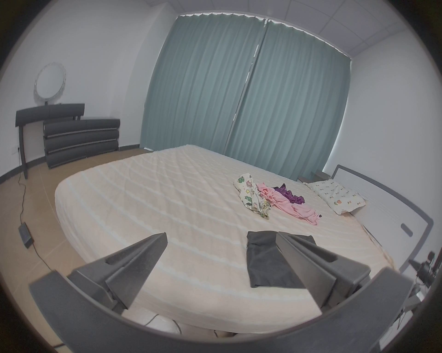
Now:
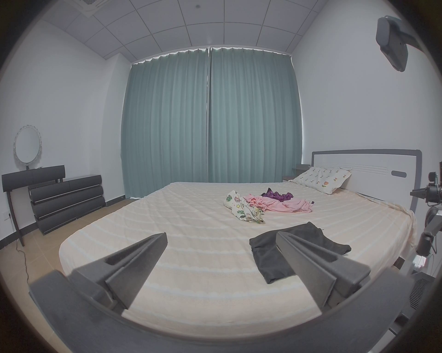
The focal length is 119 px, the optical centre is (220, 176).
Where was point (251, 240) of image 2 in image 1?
[249, 233]
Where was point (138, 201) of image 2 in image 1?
[150, 154]
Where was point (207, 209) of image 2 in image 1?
[215, 184]
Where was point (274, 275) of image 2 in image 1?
[260, 280]
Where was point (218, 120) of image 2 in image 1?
[254, 95]
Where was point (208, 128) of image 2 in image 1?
[242, 100]
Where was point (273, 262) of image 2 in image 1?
[264, 267]
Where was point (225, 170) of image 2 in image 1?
[245, 148]
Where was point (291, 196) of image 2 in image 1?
[303, 201]
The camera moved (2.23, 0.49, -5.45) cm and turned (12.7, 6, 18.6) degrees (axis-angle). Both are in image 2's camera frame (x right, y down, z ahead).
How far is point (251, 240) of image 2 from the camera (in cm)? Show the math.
In image 1: (249, 233)
Lens distortion: too large to triangulate
Depth ≈ 40.0 cm
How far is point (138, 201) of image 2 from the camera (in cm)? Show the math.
In image 1: (150, 154)
Lens distortion: too large to triangulate
Depth ≈ 76.1 cm
